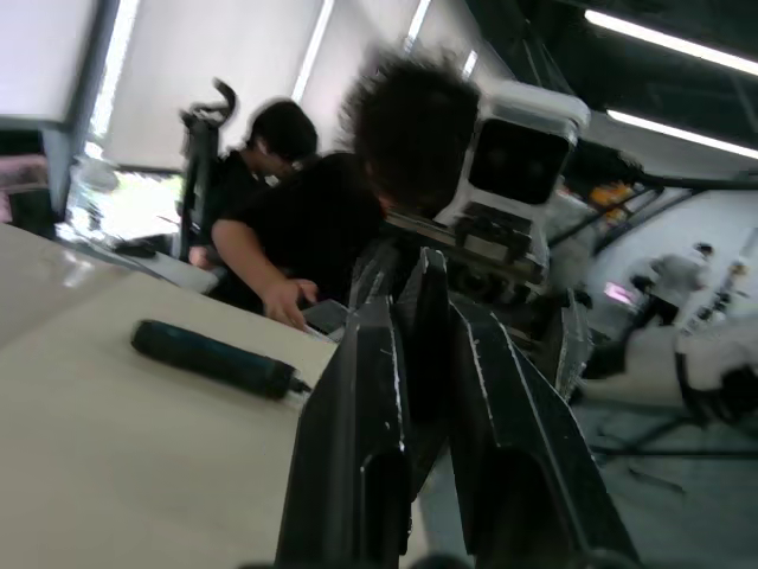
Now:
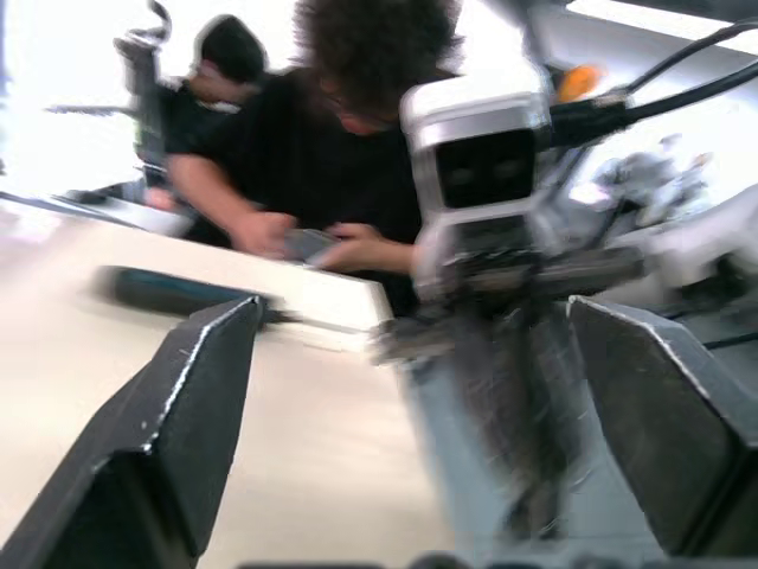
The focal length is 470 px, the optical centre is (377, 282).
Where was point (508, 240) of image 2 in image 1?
moved
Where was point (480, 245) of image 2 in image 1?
moved
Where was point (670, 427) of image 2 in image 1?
on the gripper
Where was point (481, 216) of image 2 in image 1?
moved
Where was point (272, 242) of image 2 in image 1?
[297, 309]
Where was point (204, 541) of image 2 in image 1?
on the gripper
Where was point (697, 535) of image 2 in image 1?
on the gripper
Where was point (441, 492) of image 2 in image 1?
out of view
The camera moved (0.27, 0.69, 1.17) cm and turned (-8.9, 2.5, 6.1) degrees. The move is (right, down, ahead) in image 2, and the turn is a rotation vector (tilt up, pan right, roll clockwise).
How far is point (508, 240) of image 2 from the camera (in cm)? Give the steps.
In image 1: it moved, so can't triangulate
Estimated depth ~ 19.3 cm
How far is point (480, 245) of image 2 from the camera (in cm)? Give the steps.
In image 1: it moved, so can't triangulate
Estimated depth ~ 19.4 cm
